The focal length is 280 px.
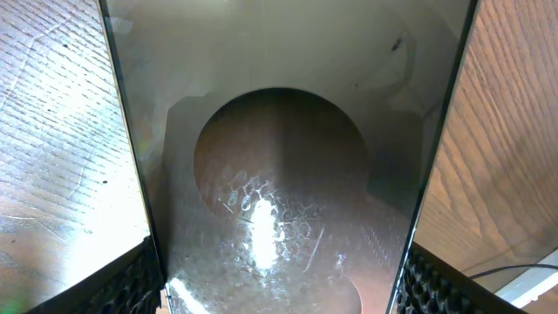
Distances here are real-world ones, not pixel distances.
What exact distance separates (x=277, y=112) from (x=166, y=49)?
0.03 metres

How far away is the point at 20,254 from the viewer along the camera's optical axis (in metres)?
0.20

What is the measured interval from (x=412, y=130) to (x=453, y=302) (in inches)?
1.70

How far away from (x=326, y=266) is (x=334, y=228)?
0.01 meters

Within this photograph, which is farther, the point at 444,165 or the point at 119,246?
the point at 444,165

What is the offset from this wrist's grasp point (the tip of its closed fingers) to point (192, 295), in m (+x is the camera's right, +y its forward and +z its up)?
(-0.030, 0.002, -0.014)

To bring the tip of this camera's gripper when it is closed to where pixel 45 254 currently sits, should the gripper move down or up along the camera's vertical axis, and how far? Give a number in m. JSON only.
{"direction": "down", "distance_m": 0.038}

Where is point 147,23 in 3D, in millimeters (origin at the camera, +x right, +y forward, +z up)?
(-29, 61, 29)

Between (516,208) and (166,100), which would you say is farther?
(516,208)

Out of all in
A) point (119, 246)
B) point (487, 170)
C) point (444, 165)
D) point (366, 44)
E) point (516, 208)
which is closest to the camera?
point (366, 44)

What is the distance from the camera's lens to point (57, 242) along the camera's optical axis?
205 mm

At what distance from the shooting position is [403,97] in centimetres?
6.6

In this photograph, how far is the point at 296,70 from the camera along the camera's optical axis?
2.52 inches

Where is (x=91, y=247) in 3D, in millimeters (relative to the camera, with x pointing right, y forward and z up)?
(-146, 216, -69)

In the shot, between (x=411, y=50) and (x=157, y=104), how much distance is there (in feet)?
0.20

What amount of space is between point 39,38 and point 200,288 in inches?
5.80

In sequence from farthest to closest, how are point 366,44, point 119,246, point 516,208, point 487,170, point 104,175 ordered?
point 516,208
point 487,170
point 119,246
point 104,175
point 366,44

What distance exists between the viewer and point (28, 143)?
165 millimetres

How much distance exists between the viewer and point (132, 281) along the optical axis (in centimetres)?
7.9

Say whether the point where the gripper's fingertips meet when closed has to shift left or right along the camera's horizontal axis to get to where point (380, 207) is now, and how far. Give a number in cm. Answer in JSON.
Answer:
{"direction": "right", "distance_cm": 2.9}

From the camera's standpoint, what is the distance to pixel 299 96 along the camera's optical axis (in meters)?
0.07

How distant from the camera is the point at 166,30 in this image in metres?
0.06

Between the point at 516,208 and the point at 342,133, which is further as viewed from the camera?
the point at 516,208

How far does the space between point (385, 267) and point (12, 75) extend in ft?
0.65

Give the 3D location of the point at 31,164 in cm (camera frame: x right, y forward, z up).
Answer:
(-15.3, 17.2, -0.4)

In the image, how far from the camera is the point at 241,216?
0.08m

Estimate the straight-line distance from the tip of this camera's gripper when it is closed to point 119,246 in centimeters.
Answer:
18.3
